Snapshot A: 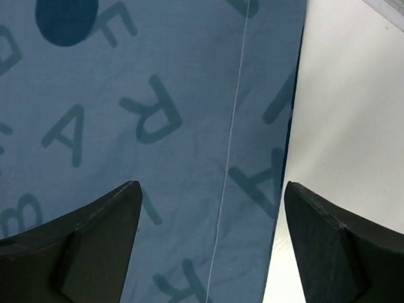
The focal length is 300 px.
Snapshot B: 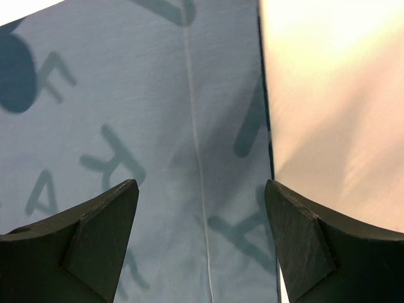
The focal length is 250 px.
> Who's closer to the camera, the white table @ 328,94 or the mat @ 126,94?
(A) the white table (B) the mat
(A)
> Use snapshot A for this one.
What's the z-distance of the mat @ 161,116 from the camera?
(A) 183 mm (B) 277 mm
(B)
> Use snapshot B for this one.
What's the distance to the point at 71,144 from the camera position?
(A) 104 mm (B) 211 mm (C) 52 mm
(B)
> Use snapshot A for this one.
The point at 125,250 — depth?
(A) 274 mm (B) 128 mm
(B)
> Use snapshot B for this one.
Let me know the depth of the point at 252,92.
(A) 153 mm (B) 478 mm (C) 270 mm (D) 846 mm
(A)
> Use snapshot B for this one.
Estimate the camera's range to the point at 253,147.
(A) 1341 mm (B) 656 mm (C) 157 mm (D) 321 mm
(C)
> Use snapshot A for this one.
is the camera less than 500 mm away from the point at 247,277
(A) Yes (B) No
(A)
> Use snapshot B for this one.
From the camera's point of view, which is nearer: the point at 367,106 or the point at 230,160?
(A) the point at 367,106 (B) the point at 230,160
(A)
